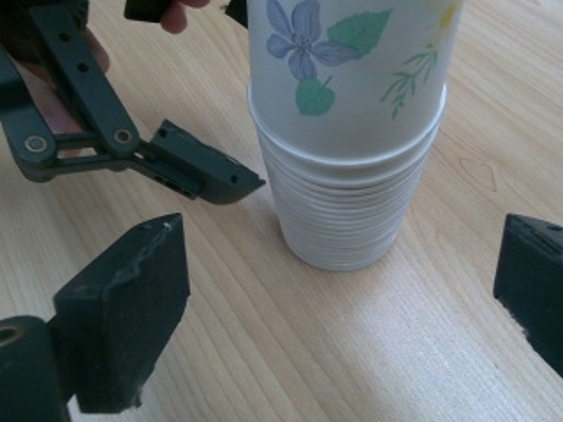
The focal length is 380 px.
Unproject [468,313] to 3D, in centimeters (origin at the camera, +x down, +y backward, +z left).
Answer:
(5.6, -20.0, -10.2)

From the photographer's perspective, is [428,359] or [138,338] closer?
[138,338]

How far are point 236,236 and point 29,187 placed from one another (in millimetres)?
153

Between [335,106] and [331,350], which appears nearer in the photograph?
[335,106]

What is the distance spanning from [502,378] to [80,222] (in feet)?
0.86

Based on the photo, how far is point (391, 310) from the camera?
8.12 inches

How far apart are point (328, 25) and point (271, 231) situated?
15.7 centimetres

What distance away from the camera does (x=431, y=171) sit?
9.58 inches

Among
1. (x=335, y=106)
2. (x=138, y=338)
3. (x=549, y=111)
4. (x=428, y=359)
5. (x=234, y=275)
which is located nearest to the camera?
(x=138, y=338)

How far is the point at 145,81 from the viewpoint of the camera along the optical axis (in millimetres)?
309

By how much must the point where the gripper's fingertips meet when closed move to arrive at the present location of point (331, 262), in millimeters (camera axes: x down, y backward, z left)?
(21, -93, -11)

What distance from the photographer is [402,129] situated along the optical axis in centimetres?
11.8

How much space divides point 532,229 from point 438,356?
0.445 ft

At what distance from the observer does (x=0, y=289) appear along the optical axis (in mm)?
239

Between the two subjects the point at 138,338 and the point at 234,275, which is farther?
the point at 234,275

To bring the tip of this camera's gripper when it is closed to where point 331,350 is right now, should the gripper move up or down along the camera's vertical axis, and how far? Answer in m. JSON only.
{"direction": "down", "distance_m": 0.067}

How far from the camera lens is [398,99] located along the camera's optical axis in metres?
0.11

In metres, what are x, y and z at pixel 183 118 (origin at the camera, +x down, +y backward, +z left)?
(-0.068, -0.287, 0.071)

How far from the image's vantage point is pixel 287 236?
0.21 meters

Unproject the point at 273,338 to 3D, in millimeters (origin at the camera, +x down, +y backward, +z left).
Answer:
(69, -207, 4)

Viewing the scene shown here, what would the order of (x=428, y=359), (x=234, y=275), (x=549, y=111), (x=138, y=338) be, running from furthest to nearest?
(x=549, y=111)
(x=234, y=275)
(x=428, y=359)
(x=138, y=338)

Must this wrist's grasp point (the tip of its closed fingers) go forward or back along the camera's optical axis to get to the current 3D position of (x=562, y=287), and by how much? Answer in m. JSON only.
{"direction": "back", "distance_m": 0.041}

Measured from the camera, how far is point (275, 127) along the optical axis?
0.426 feet

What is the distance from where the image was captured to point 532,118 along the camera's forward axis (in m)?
0.25

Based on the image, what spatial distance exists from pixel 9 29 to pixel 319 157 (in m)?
0.10

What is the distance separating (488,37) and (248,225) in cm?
24.3

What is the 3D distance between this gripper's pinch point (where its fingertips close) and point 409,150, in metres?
0.04
